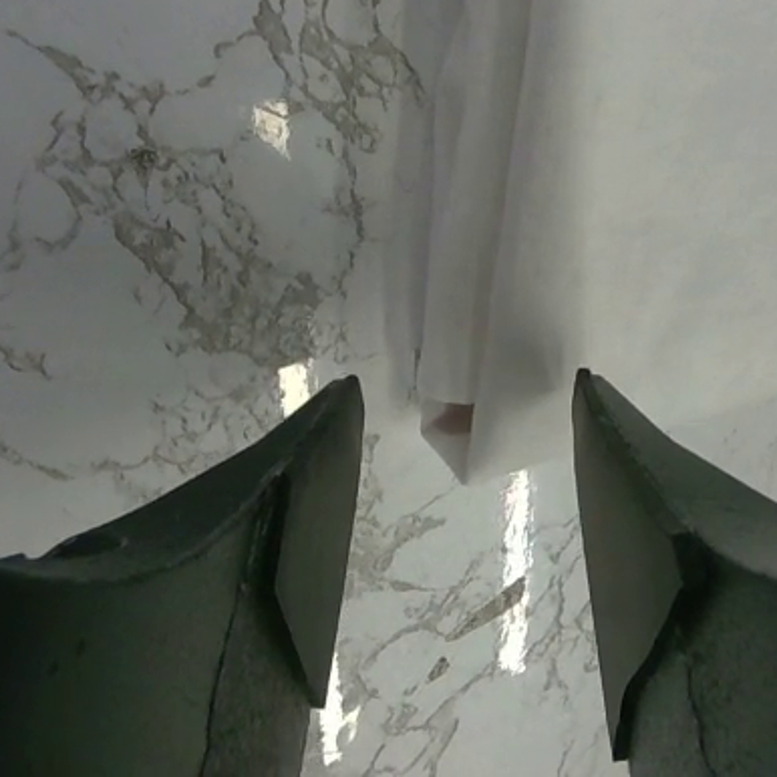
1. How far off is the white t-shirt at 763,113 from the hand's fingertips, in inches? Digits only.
3.5
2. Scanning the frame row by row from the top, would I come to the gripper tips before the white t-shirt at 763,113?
no
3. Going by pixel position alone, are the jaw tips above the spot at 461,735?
yes
